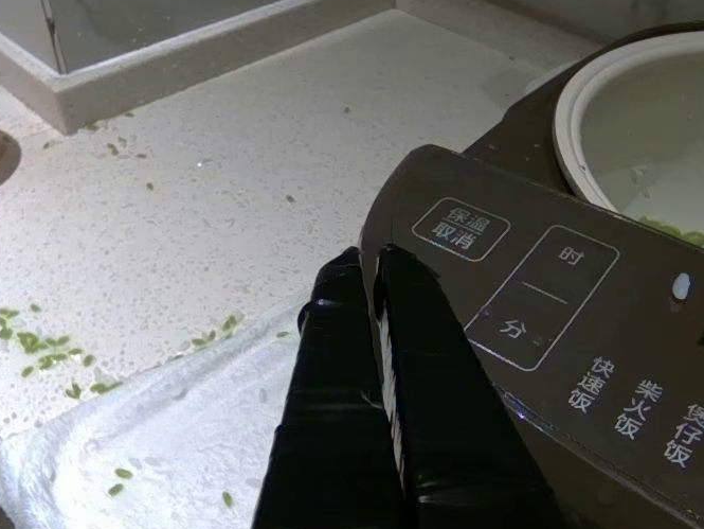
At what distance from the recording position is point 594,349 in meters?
0.16

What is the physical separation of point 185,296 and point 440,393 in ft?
1.19

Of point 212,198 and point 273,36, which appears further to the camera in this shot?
point 273,36

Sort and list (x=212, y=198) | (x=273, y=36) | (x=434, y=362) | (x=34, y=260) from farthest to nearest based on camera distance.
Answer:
1. (x=273, y=36)
2. (x=212, y=198)
3. (x=34, y=260)
4. (x=434, y=362)

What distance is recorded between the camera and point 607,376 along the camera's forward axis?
15.3 centimetres

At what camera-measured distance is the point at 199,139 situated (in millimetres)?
577

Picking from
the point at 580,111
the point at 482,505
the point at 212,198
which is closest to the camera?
the point at 482,505

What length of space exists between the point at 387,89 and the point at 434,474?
60.5 centimetres

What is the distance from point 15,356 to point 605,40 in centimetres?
57.3

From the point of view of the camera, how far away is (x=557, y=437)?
144mm

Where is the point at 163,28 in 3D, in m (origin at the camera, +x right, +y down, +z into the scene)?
(-0.165, -0.206, 0.608)

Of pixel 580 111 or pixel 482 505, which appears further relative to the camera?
pixel 580 111

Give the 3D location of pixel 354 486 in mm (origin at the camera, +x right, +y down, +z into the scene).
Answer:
(0, 27, 82)

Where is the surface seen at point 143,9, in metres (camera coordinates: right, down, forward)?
(-0.176, -0.214, 0.585)

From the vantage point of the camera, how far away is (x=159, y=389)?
0.37 meters

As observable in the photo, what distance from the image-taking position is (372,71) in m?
0.68

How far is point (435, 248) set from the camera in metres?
0.19

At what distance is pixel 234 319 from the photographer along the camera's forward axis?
0.42m

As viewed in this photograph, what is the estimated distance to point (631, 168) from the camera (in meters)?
0.37

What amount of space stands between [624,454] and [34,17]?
0.56 m

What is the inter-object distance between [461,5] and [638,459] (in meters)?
0.68

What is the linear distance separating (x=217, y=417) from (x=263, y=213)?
0.612 ft

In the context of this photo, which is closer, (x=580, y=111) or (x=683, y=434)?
(x=683, y=434)
